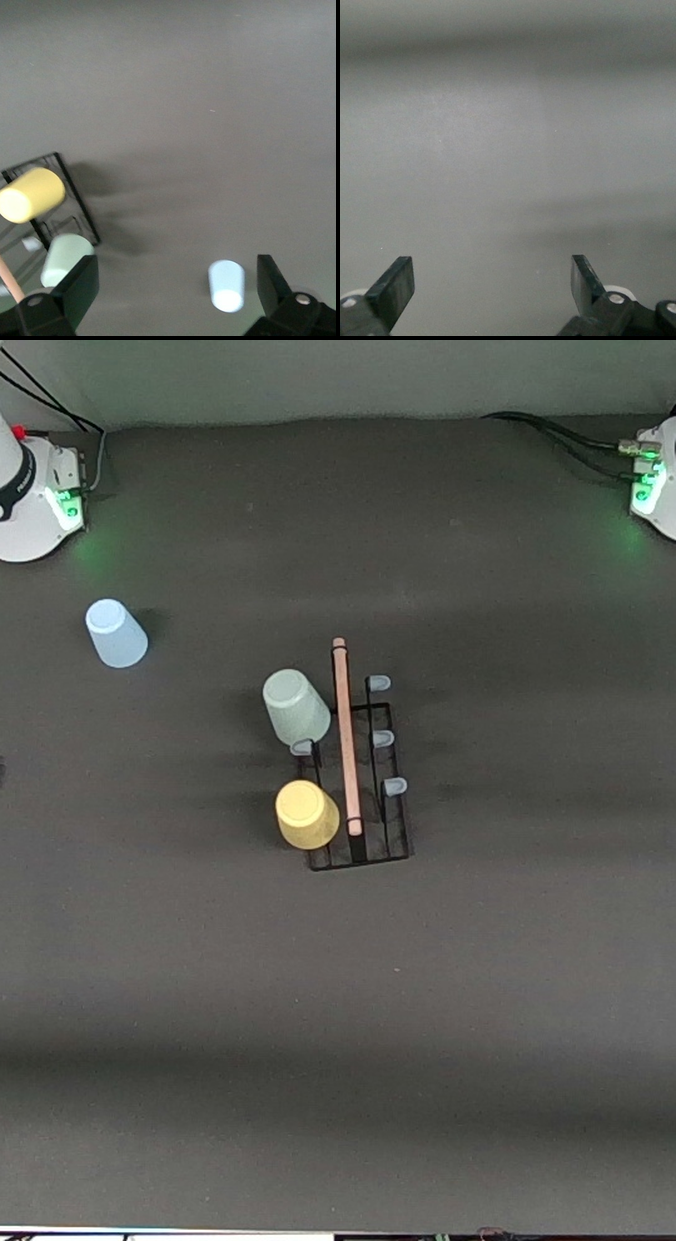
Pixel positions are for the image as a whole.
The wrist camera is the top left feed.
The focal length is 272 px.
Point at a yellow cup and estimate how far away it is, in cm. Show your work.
Location: (29, 194)
Edge pixels: (19, 177), (41, 215)
Size in the image = √((41 - 19)² + (215 - 177)²) = 44 px
Real size ≈ 7.5 cm
Depth = focal length × real size / size in the image = 272 × 7.5 / 44 = 46.4 cm
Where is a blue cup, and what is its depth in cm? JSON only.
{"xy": [227, 284], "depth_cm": 55.5}
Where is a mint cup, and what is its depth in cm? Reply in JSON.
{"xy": [66, 259], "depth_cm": 47.6}
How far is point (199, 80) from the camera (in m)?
0.478
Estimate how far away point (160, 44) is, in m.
0.461
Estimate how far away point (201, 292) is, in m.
0.652
